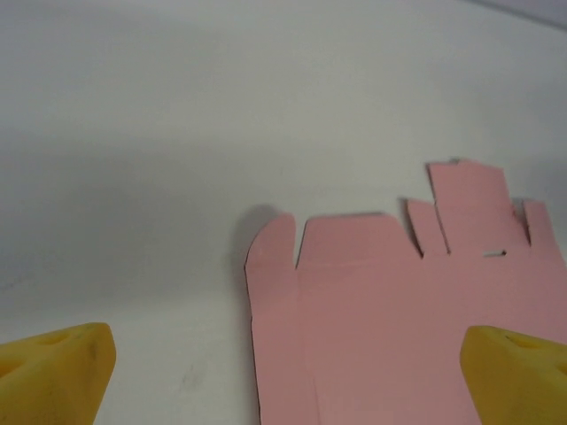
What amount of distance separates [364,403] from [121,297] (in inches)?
6.19

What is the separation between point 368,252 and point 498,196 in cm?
17.1

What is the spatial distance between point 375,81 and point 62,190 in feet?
0.904

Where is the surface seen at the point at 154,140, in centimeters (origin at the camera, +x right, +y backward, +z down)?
(-8.2, -22.7, -4.7)

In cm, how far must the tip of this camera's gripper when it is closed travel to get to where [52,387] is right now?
5.4

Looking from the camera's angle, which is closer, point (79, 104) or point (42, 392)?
point (42, 392)

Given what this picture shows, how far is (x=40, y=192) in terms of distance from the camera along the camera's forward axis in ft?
0.627

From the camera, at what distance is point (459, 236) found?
0.294 m

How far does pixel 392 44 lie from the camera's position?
1.178ft

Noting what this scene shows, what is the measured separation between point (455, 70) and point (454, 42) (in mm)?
46

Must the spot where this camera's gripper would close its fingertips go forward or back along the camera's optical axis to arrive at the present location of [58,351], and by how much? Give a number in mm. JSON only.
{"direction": "back", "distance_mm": 18}

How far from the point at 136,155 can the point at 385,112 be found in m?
0.219

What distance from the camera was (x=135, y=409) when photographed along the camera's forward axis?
0.171 metres

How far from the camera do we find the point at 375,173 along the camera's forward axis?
285 millimetres

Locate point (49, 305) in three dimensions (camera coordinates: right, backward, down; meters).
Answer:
(-0.117, -0.174, 0.047)

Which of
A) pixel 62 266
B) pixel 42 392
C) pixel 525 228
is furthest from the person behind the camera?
pixel 525 228

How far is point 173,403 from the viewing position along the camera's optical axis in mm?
177

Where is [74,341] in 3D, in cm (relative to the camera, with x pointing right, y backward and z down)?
(-4.8, -8.0, 3.0)

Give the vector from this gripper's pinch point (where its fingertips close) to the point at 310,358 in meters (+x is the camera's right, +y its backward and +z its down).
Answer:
(0.016, -0.118, 0.054)

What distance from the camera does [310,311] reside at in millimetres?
222

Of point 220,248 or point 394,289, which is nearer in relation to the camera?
point 220,248

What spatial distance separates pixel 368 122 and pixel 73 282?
25.2 centimetres

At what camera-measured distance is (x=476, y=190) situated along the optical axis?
323 millimetres

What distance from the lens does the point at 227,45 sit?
279mm

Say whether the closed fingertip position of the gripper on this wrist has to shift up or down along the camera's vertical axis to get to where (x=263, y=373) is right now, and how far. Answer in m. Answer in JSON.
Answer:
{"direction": "down", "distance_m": 0.058}

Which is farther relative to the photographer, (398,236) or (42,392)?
(398,236)

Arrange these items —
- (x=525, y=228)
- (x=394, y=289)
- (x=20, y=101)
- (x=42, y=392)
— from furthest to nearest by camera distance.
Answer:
(x=525, y=228), (x=394, y=289), (x=20, y=101), (x=42, y=392)
